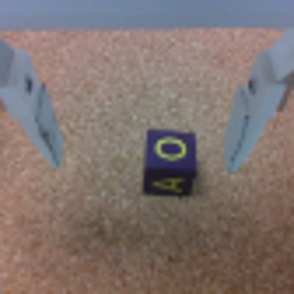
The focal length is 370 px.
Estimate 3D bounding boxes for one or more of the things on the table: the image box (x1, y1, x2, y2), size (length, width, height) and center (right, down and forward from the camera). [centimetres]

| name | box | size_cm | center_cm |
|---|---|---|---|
| purple letter cube | [144, 130, 196, 196] | [3.5, 3.5, 3.5] | [1.5, 1.3, 26.7] |

